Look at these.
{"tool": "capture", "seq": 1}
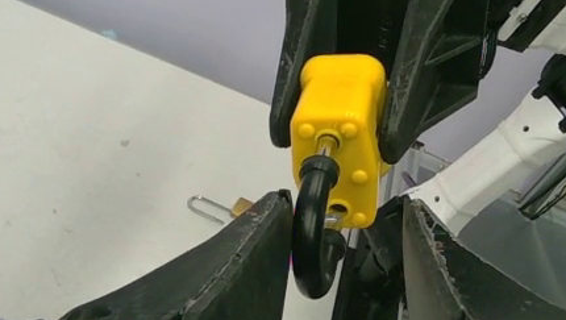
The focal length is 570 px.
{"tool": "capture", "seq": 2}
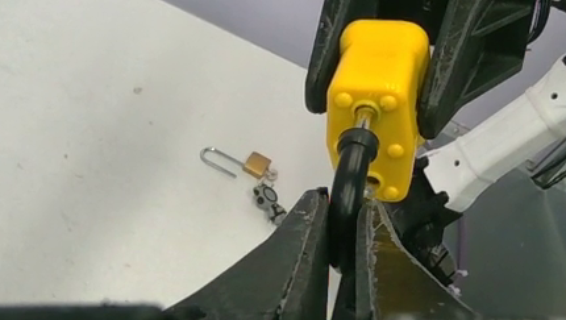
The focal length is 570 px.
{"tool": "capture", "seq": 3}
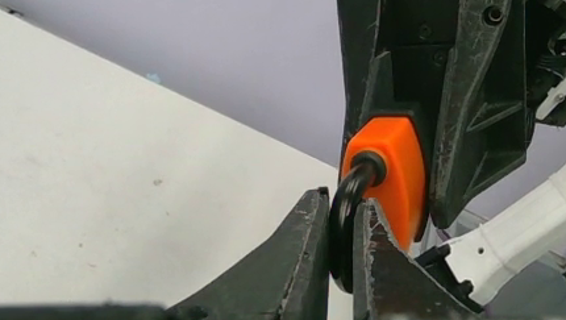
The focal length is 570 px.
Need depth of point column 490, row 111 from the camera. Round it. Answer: Looks like 21 centimeters.
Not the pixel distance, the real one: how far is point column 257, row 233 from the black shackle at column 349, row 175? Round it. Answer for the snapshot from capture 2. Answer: Estimated: 55 centimeters.
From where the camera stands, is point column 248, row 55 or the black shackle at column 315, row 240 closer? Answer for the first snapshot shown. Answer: Closer: the black shackle at column 315, row 240
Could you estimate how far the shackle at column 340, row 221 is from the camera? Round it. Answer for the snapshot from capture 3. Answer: The shackle at column 340, row 221 sits about 14 centimeters away.
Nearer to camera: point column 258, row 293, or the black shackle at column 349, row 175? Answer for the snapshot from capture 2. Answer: It looks like point column 258, row 293 is nearer.
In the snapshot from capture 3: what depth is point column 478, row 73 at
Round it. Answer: Point column 478, row 73 sits about 19 centimeters away.
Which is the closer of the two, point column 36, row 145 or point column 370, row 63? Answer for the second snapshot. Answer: Pretty sure it's point column 370, row 63.
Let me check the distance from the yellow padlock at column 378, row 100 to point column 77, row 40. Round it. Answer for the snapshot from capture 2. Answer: It's about 69 centimeters.
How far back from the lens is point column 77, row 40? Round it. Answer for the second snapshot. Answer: 77 centimeters.
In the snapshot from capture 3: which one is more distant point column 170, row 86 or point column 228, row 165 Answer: Point column 170, row 86, it's more distant.
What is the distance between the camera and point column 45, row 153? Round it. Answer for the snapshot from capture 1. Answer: I'd say 73 centimeters.
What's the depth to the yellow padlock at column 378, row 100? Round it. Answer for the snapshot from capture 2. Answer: It's about 15 centimeters away.
